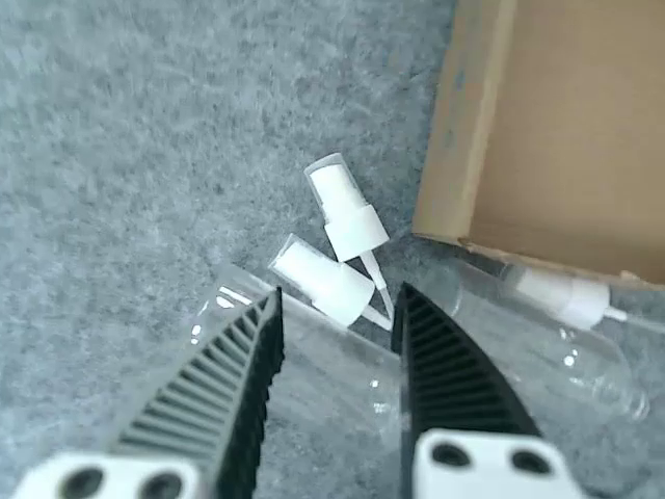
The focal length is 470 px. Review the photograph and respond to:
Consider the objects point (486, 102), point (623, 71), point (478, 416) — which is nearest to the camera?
point (478, 416)

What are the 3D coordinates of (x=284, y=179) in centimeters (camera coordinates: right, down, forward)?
(-2.0, -3.1, 19.8)

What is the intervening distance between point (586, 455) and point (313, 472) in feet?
0.415

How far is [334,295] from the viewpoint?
187 mm

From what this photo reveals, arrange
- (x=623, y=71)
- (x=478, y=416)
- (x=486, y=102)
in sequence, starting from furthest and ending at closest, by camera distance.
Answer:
(x=623, y=71) > (x=486, y=102) > (x=478, y=416)

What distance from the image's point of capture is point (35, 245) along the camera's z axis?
0.631 feet

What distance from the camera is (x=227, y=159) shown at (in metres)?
0.196

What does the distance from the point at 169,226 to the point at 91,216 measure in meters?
0.031

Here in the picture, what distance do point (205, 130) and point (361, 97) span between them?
0.067 meters

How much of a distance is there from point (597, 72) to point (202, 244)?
188mm

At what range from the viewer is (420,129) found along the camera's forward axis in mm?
202

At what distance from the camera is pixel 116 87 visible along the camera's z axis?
19.2 cm

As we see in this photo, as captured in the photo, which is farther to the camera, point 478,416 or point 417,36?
point 417,36

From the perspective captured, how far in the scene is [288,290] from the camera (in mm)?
201

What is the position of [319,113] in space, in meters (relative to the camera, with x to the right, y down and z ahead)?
(-0.005, -0.059, 0.198)

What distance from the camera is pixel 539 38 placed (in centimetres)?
20.5

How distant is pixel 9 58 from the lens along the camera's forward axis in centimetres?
18.9

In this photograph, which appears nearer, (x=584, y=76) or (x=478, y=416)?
(x=478, y=416)

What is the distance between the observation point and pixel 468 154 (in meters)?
0.155

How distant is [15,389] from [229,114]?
145 mm

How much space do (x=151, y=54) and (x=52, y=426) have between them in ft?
0.526

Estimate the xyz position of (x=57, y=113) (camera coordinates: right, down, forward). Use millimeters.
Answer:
(-111, -56, 191)

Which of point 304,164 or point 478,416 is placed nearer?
point 478,416
